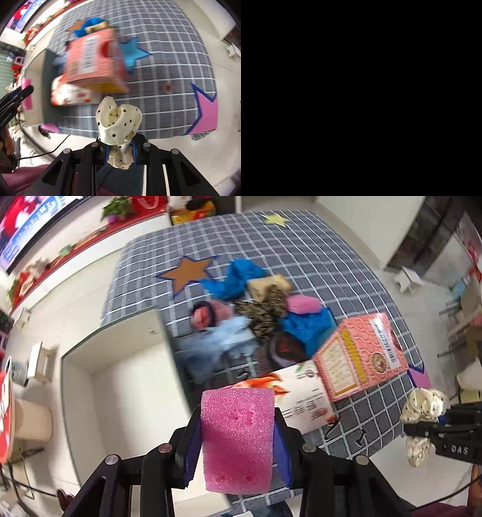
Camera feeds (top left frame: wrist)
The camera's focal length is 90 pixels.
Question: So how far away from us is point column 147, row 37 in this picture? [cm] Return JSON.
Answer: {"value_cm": 23.3}

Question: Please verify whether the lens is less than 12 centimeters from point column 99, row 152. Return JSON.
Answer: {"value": true}

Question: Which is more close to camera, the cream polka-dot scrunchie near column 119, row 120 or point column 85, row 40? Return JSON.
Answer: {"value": "cream polka-dot scrunchie near column 119, row 120"}

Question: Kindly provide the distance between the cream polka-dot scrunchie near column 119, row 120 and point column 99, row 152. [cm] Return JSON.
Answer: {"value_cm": 3.6}

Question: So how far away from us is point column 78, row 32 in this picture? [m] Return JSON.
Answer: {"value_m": 0.265}

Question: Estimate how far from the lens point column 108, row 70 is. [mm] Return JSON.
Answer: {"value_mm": 105}

